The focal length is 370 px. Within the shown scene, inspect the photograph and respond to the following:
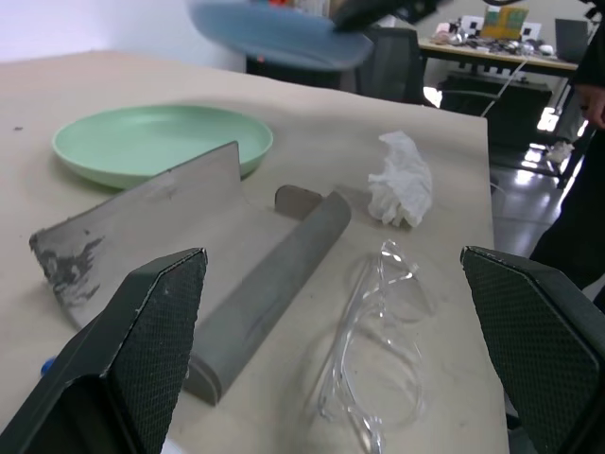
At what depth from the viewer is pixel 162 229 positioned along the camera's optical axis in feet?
0.667

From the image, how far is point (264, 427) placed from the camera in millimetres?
139

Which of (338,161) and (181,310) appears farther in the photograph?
(338,161)

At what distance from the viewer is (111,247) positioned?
174 mm

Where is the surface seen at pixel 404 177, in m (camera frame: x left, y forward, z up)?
(-0.070, 0.267, 0.037)

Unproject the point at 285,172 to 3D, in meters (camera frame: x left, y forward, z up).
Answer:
(0.018, 0.340, 0.051)

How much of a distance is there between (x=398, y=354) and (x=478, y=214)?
179 millimetres

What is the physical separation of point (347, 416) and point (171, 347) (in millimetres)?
96

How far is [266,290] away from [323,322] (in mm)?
40

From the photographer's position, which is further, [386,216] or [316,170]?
[316,170]

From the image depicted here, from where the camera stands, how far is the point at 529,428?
0.072 m

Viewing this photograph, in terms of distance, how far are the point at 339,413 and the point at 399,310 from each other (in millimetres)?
70

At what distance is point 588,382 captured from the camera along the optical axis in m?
0.058

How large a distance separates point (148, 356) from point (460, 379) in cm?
14.5

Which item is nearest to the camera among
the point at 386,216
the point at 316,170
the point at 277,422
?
the point at 277,422

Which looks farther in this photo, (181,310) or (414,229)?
(414,229)

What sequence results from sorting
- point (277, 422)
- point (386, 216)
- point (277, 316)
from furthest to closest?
point (386, 216) → point (277, 316) → point (277, 422)

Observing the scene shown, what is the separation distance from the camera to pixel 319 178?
0.335 m

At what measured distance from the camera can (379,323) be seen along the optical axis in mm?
190

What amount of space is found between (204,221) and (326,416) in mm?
141

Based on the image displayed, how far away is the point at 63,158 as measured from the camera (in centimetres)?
26.9

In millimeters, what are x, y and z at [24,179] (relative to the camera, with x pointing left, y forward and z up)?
(222, 289, 39)

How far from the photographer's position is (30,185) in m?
0.282
